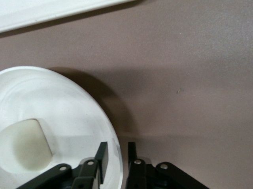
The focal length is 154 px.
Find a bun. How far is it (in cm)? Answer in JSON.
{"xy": [23, 146], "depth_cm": 16.2}
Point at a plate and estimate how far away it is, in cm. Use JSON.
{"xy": [58, 98], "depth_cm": 17.9}
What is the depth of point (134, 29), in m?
0.14
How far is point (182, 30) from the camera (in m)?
0.13
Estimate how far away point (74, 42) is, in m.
0.16
